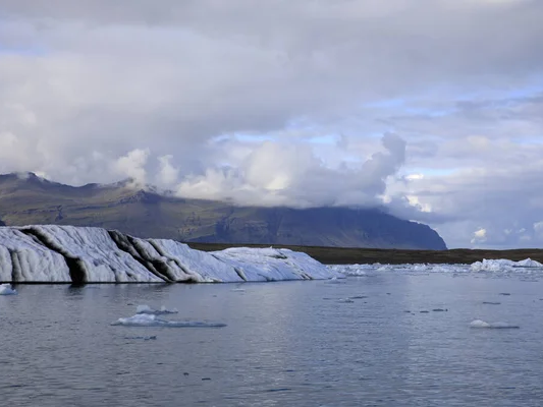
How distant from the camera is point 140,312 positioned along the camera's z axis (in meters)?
24.5

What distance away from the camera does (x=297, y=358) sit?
15930 mm

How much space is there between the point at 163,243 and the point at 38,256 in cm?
979

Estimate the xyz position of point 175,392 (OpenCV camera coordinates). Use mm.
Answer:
(-1672, 3302, 12311)

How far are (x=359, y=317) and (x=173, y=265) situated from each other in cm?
2386

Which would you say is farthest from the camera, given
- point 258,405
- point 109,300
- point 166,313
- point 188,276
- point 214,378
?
point 188,276

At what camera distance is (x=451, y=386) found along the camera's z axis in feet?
42.6

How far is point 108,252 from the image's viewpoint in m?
44.0

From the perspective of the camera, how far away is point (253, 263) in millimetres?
52968

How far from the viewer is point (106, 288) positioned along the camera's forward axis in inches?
1522

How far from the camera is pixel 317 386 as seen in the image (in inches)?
509

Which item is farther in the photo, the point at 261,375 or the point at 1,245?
the point at 1,245

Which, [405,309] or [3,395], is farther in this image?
[405,309]

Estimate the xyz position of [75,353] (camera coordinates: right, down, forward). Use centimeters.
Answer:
(-444, 342, 1605)

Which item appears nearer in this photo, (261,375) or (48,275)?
(261,375)

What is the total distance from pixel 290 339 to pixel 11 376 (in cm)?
787

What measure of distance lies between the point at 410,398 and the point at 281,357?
4603 millimetres

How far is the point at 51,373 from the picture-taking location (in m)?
13.7

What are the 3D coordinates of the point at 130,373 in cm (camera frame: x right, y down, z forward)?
(-275, 334, 1382)

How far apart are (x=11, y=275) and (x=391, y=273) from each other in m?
48.1

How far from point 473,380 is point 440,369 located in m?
1.07

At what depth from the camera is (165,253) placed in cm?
4747

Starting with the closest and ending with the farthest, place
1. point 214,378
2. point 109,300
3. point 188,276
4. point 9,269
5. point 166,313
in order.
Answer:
point 214,378, point 166,313, point 109,300, point 9,269, point 188,276
